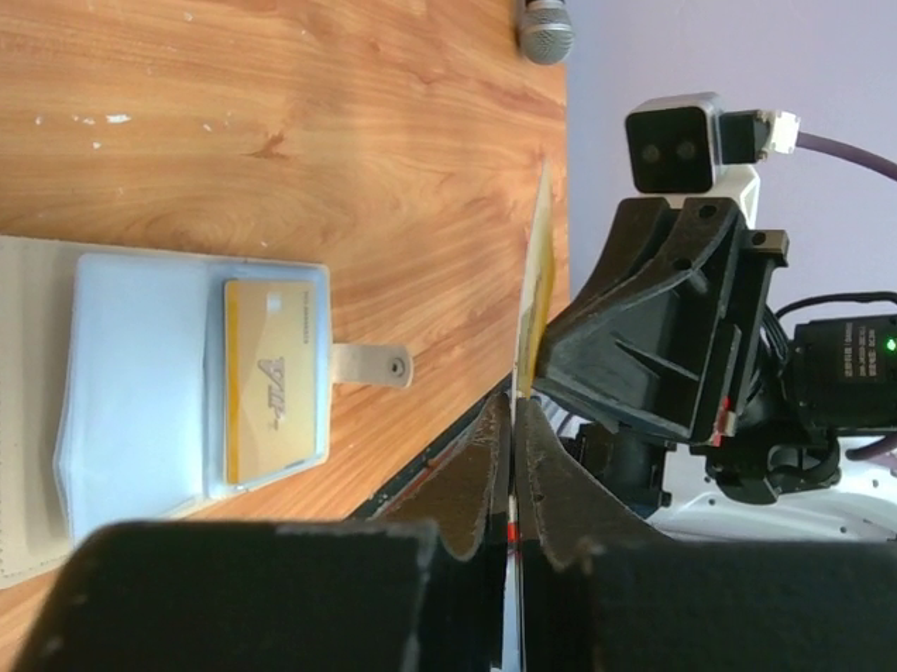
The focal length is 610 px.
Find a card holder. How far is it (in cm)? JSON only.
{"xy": [98, 313], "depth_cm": 18.5}
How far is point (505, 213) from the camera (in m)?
0.56
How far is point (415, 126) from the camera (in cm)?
39.6
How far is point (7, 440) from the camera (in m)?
0.18
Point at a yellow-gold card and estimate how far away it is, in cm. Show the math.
Pixel: (272, 369)
Endpoints: (271, 282), (271, 474)
Span in the image = 474 - 282 = 192 px
Physical span ≈ 8.6 cm
Depth = focal length * physical span / span in the image = 610 * 8.6 / 192 = 27.3 cm
